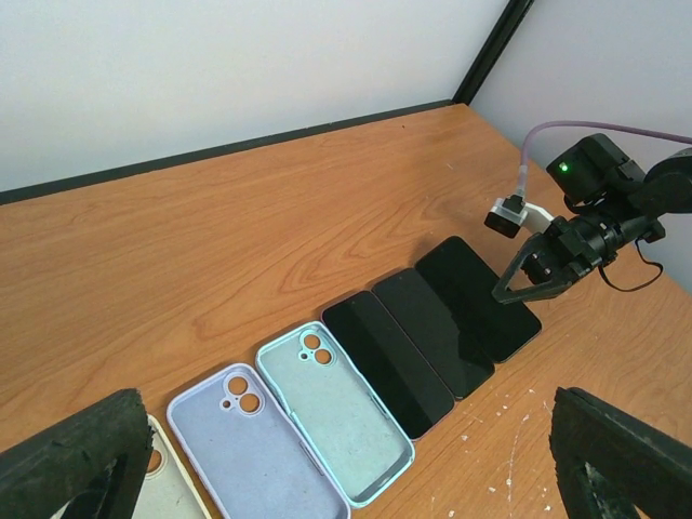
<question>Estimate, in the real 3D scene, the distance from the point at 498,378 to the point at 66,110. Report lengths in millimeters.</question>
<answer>502 millimetres</answer>
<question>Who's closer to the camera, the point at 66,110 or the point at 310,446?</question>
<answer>the point at 310,446</answer>
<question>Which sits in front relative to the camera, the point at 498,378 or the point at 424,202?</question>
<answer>the point at 498,378</answer>
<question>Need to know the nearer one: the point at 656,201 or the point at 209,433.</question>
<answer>the point at 209,433</answer>
